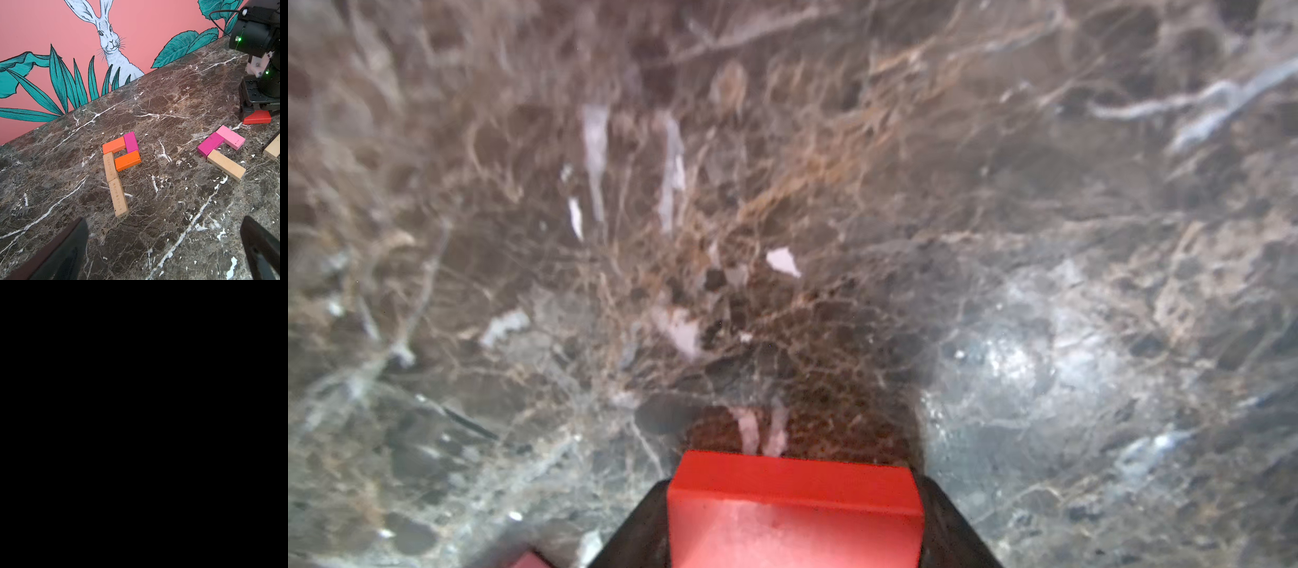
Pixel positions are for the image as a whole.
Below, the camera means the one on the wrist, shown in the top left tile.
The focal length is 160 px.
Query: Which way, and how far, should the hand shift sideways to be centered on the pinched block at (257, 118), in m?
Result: Right: 0.228m.
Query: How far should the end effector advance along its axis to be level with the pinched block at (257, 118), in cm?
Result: About 29.4cm.
